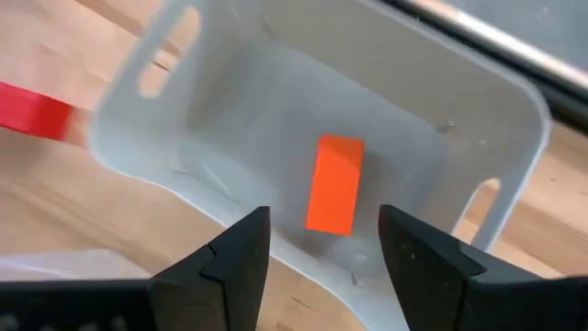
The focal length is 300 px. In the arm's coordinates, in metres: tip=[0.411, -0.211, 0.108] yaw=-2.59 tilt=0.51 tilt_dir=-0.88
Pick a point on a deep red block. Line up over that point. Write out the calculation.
Deep red block: at (31, 119)
Spot straight below the gripper: (326, 214)
Gap right in the image ≈ -0.202 m
Gap up in the image ≈ 0.065 m
Image right, in the arm's axes = (cos(yaw), sin(yaw)) = (cos(-2.59), sin(-2.59)) = (-0.852, -0.524)
Image up, in the arm's axes = (-sin(yaw), cos(yaw)) = (0.524, -0.852)
Move = gap right · image right + gap up · image up = -0.202 · (-0.852, -0.524) + 0.065 · (0.524, -0.852) = (0.206, 0.050) m
New position = tip + move = (0.411, -0.211) + (0.206, 0.050) = (0.617, -0.161) m
Distance to move = √(0.206² + 0.050²) = 0.212 m
Lined up to begin with (within 0.02 m)? 0.212 ≥ 0.02, so no
